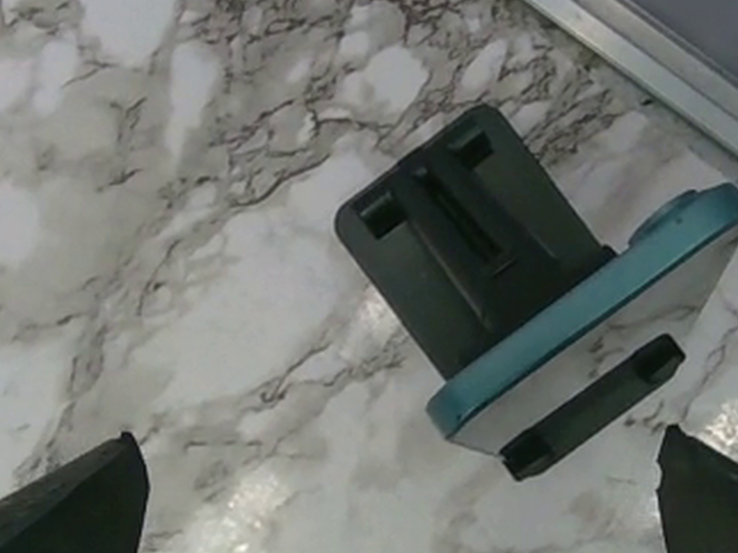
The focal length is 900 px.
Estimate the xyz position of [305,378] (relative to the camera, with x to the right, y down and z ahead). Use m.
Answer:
(-0.022, 0.036, 0.318)

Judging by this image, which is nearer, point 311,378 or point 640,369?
point 640,369

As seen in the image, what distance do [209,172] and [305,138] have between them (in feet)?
0.119

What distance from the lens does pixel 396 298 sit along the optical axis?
1.014 feet

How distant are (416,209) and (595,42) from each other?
4.26 inches

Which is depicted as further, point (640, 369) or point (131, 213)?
point (131, 213)

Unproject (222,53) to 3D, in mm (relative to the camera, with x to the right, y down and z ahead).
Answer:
(-51, -78, 327)

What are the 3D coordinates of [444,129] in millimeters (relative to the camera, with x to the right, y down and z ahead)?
(25, -48, 298)

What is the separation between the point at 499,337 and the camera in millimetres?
226

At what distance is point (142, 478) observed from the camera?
0.500 feet

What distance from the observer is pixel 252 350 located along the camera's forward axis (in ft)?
1.053

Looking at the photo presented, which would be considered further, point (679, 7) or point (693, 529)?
point (679, 7)

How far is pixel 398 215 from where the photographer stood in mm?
302

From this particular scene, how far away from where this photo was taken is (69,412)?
0.327 metres

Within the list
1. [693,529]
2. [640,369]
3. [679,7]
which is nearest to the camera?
[693,529]

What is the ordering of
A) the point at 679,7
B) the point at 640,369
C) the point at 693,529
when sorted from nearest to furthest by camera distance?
the point at 693,529 → the point at 640,369 → the point at 679,7

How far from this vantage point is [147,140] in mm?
329

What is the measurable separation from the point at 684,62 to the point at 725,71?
1.6cm

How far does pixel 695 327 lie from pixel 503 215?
0.316ft

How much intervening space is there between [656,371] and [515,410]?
0.131 m

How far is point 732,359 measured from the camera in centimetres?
30.2

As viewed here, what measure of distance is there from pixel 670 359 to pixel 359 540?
0.409 ft

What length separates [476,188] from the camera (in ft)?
0.881
